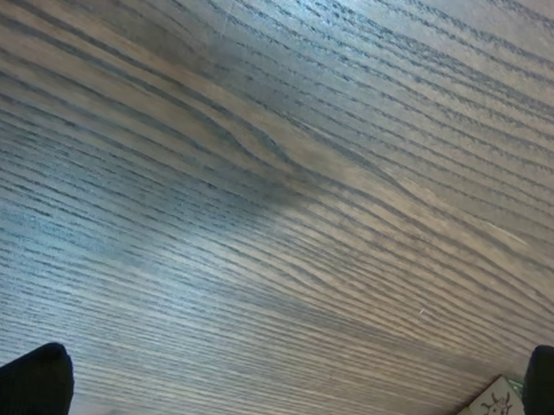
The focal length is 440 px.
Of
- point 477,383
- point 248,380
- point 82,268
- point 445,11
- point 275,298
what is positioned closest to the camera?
point 445,11

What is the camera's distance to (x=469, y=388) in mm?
256

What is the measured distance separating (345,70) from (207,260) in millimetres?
90

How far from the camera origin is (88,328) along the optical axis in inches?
7.16

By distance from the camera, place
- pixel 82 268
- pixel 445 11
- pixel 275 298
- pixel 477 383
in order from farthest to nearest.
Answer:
1. pixel 477 383
2. pixel 275 298
3. pixel 82 268
4. pixel 445 11

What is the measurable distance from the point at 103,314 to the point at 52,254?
34 mm

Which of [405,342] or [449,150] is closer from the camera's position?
[449,150]

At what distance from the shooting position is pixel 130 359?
194 mm

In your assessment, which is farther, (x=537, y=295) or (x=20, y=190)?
(x=537, y=295)

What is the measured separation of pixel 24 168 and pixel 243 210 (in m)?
0.07

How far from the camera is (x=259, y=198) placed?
0.17 metres

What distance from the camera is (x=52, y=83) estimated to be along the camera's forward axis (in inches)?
5.27

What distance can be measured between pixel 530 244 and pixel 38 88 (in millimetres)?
215

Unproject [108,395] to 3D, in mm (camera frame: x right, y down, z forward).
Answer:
(-79, 88, 203)

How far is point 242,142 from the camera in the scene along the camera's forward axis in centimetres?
15.4

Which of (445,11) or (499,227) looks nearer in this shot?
(445,11)

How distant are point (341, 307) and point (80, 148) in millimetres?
129

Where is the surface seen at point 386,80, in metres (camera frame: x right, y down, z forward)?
(0.039, -0.045, 0.152)

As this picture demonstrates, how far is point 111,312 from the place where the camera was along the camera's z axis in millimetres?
180

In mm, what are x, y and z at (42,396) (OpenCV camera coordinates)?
(-45, 37, 84)

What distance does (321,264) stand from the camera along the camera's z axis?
188 mm

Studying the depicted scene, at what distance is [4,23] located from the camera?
0.12 m

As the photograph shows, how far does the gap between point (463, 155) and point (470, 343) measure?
0.12 meters
